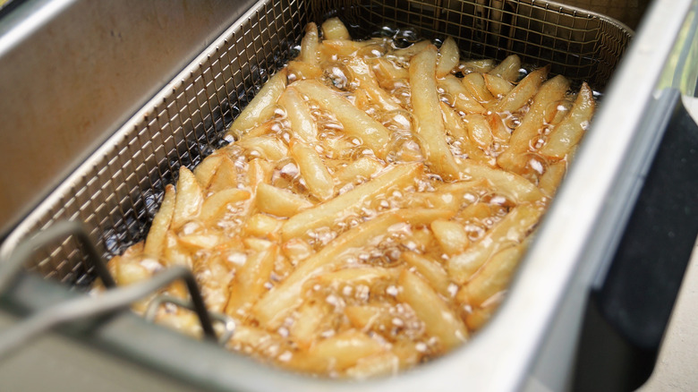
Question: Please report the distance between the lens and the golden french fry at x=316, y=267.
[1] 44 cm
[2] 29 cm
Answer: [1]

